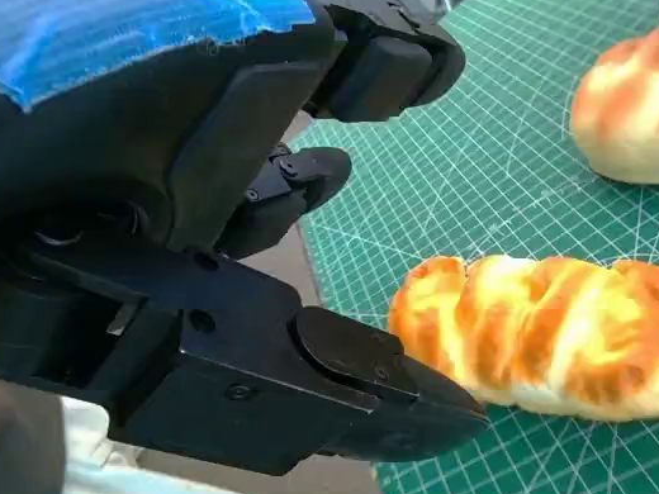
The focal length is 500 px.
Input: Tell me the distance between pixel <591, 250> and the long bread @ <541, 332>.
Output: 8.4 centimetres
Input: How far does the camera sit from pixel <475, 152>?
Output: 32.2 centimetres
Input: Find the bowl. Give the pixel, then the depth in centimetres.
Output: not visible
Input: How far off is pixel <535, 428> from pixel <584, 89>?
Output: 15.3 centimetres
